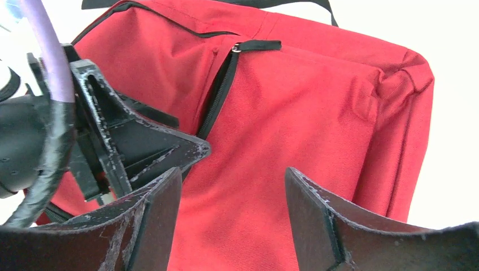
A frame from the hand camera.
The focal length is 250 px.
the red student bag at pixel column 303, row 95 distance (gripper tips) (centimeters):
11.5
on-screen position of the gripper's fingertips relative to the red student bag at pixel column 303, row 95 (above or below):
below
